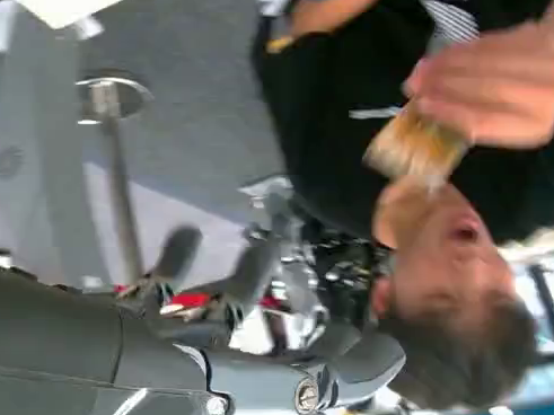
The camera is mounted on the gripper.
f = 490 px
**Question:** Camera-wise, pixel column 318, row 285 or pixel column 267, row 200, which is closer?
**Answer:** pixel column 318, row 285

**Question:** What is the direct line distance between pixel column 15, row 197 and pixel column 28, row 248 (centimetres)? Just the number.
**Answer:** 14

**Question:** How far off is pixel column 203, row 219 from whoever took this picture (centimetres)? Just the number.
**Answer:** 373

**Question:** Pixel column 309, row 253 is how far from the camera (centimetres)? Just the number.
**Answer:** 184

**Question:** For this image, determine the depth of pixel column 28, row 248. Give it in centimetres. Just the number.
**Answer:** 118

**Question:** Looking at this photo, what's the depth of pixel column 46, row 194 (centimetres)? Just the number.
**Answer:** 119

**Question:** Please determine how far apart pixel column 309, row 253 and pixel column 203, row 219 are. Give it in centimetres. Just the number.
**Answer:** 201

